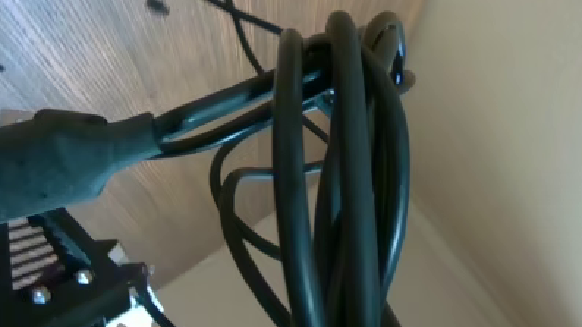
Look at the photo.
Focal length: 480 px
Operator: Work out how far the spot at pixel (x=205, y=8) is from the camera's viewpoint. (in metres) A rough figure will do. Reply in plain English.
Robot: From the lens, the spot at pixel (x=205, y=8) is about 0.35 m away.
Operator: Work out how far the spot at pixel (x=248, y=12) is from the camera's viewpoint. (in metres) A rough figure will do. Reply in plain English.
Robot: From the lens, the spot at pixel (x=248, y=12) is about 0.38 m away.
Operator: Work out how far the spot at pixel (x=200, y=46) is from the camera's viewpoint. (in metres) A rough figure will do. Reply in plain English.
Robot: From the lens, the spot at pixel (x=200, y=46) is about 0.38 m away.
Operator: Work out how far the spot at pixel (x=474, y=164) is from the camera's viewpoint. (in metres) A rough figure will do. Reply in plain English.
Robot: From the lens, the spot at pixel (x=474, y=164) is about 0.69 m away.
Operator: Work out how far the spot at pixel (x=119, y=6) is from the camera's viewpoint. (in metres) A rough figure will do. Reply in plain English.
Robot: From the lens, the spot at pixel (x=119, y=6) is about 0.30 m away.
Operator: Work out how far the spot at pixel (x=421, y=9) is from the camera's viewpoint. (in metres) A rough figure will do. Reply in plain English.
Robot: From the lens, the spot at pixel (x=421, y=9) is about 0.58 m away.
Operator: At what distance from the camera does the spot at pixel (x=252, y=198) appear, in metres? A rough figure will do. Reply in plain English.
Robot: Measured from the camera, the spot at pixel (x=252, y=198) is 0.79 m away.
